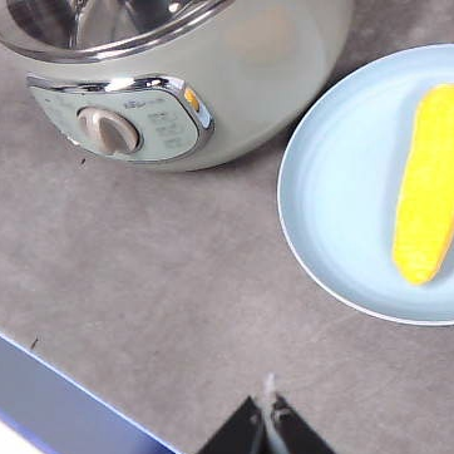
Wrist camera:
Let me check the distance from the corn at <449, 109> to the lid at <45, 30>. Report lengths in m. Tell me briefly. The segment joining the corn at <449, 109> and the lid at <45, 30> has a length of 0.277m.
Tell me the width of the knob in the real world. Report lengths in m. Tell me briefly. The knob is approximately 0.040m in width.
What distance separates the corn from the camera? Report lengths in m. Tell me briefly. The corn sits 0.352m from the camera.
